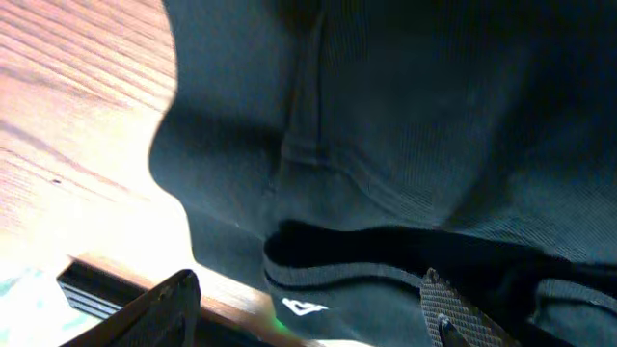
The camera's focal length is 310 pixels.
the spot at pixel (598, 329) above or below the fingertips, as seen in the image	below
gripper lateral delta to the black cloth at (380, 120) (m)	right 0.026
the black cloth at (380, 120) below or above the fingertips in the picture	above
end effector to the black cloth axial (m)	0.041
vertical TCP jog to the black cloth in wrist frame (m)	up 0.040
